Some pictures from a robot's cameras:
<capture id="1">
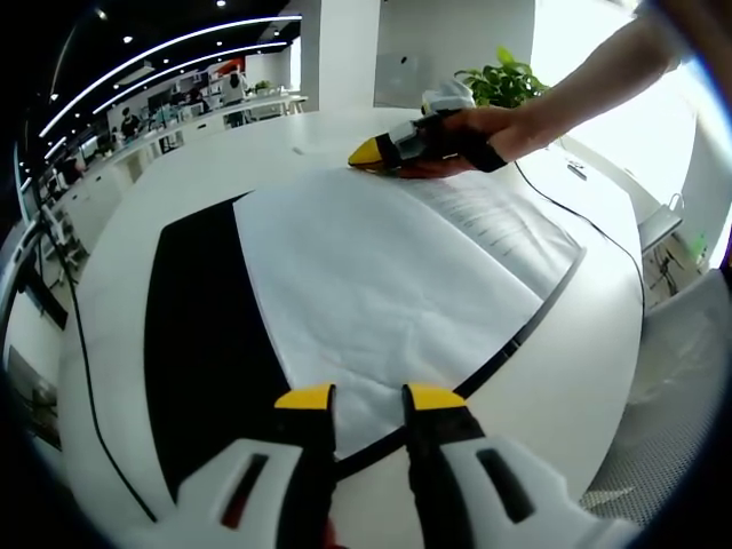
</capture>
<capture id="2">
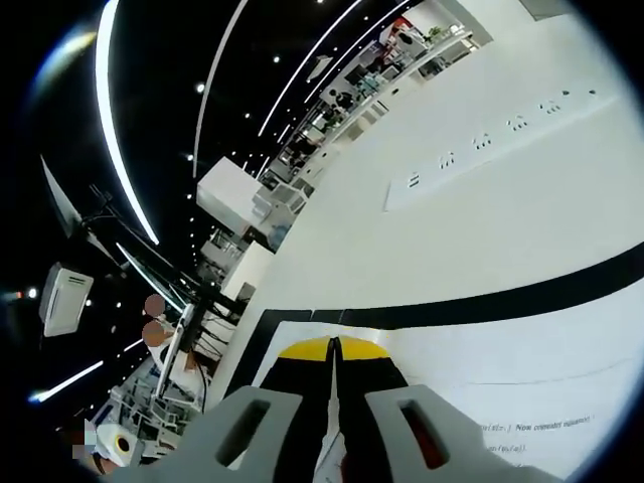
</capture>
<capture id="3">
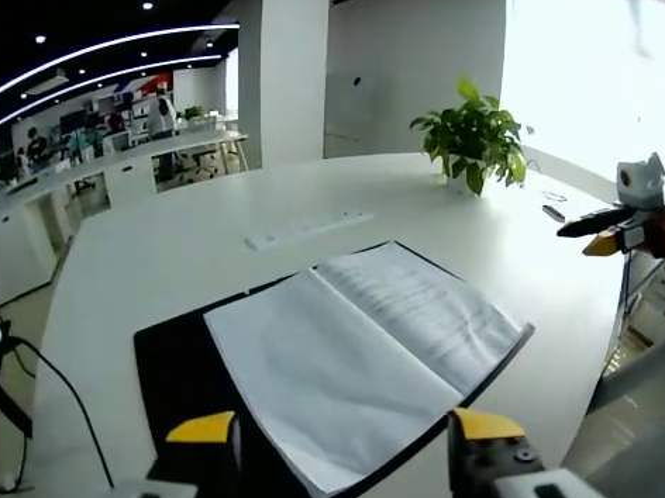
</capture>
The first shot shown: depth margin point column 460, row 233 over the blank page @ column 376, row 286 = 1.7in.
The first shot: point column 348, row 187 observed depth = 10.7in.
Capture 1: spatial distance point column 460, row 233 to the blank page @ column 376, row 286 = 4.0in.
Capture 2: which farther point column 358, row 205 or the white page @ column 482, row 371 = Point column 358, row 205.
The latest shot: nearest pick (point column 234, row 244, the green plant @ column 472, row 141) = Point column 234, row 244.
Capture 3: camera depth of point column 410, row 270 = 18.6in.
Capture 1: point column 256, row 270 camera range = 7.1in.
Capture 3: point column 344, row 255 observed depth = 20.7in.
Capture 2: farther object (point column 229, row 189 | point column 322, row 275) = Point column 229, row 189.
